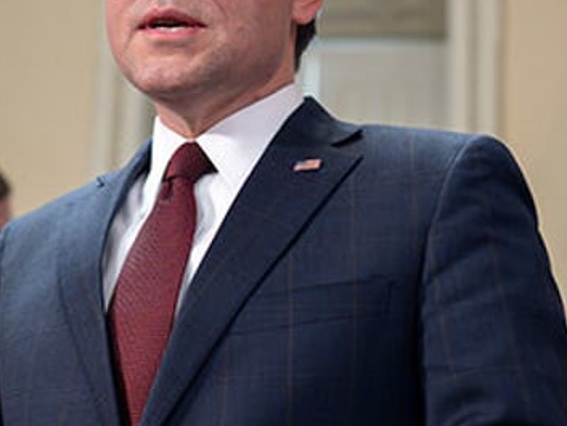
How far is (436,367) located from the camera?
4.53 ft

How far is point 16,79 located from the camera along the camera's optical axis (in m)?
6.73

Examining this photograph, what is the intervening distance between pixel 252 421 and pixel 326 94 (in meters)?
5.62

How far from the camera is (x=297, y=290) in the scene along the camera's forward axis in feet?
4.74

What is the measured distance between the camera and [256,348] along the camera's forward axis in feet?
4.64

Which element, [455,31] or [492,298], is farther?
[455,31]

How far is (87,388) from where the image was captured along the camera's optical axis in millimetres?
1469

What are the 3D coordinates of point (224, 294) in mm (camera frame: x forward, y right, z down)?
(1435, -55, 76)

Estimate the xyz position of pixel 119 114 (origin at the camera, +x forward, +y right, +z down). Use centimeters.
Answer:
(654, -69, -41)

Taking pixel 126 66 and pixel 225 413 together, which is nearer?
pixel 225 413

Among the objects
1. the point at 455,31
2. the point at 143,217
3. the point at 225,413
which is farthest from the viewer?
the point at 455,31

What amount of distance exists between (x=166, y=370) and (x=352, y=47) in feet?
18.7

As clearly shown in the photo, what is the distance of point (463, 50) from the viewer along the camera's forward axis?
21.0ft

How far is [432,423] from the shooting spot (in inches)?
53.7

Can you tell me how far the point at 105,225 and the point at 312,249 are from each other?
0.85ft

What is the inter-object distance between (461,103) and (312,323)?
197 inches

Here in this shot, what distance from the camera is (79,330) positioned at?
1510 millimetres

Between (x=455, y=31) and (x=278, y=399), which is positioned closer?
(x=278, y=399)

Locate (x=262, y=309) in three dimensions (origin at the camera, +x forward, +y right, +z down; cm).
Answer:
(144, -2, 9)

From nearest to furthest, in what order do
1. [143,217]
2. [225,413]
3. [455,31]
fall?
1. [225,413]
2. [143,217]
3. [455,31]

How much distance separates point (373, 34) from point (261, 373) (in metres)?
5.68

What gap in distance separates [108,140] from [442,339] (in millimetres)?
5175

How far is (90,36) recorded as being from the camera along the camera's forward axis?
6740mm
